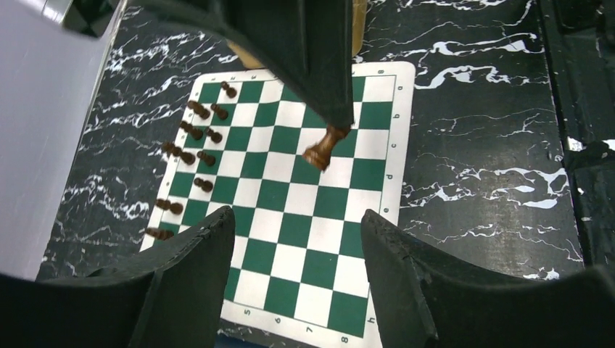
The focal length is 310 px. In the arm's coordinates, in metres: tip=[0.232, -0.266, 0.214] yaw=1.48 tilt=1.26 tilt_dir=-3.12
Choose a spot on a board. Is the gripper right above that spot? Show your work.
Board: at (297, 286)
Where the gripper would land: (363, 259)
Gap right in the image ≈ -0.073 m
Gap up in the image ≈ -0.026 m
Image right, in the arm's axes = (cos(yaw), sin(yaw)) = (cos(1.48), sin(1.48)) = (0.091, 0.996)
Image up, in the arm's axes = (-sin(yaw), cos(yaw)) = (-0.996, 0.091)
Move = gap right · image right + gap up · image up = -0.073 · (0.091, 0.996) + (-0.026) · (-0.996, 0.091) = (0.019, -0.075) m
New position = tip + move = (0.232, -0.266) + (0.019, -0.075) = (0.251, -0.341) m
Length of the move = √(0.019² + (-0.075)²) = 0.077 m
Lined up (within 0.02 m)? 0.077 ≥ 0.02, so no
